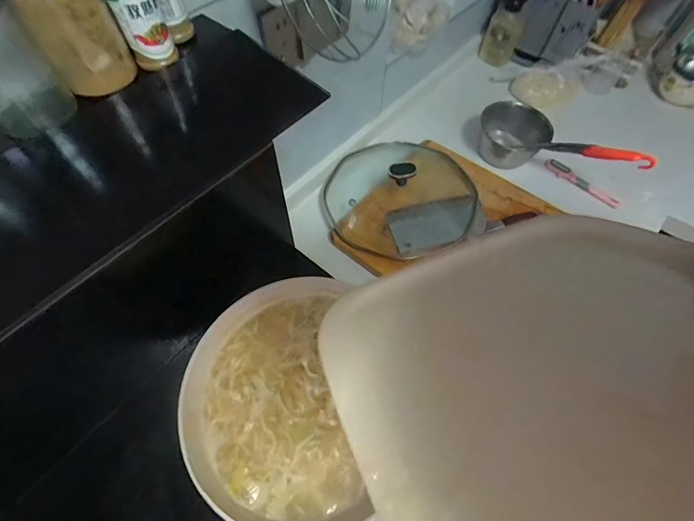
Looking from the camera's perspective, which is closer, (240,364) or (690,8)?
(240,364)

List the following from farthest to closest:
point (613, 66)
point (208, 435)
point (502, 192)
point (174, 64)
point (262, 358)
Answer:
point (613, 66), point (502, 192), point (262, 358), point (208, 435), point (174, 64)

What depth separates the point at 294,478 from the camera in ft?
1.380

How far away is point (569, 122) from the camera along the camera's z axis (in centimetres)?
94.4

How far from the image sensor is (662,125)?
0.919 meters

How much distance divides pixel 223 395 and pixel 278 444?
96 mm

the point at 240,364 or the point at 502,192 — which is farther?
the point at 502,192

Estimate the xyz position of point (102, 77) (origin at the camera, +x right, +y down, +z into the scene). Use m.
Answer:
(-0.222, -0.166, 0.321)

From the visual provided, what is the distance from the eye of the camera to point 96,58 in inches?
12.12

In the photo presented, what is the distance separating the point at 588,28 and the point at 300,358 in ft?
3.448

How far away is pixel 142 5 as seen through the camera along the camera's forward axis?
0.960 feet

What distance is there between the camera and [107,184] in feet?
1.297

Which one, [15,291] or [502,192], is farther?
[502,192]

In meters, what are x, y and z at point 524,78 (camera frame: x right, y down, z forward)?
(0.429, -0.441, 0.856)

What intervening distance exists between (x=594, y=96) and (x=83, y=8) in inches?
40.24

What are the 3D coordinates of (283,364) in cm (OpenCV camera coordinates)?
(-8.9, 14.4, 49.3)

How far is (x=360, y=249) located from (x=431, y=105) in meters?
0.461

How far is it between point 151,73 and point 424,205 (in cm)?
51.7

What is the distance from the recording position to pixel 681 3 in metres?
0.937

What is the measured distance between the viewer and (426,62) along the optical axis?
0.764 metres

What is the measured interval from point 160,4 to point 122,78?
3.01 inches

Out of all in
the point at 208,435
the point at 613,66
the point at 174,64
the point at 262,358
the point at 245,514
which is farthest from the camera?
the point at 613,66

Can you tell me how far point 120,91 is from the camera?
1.118ft
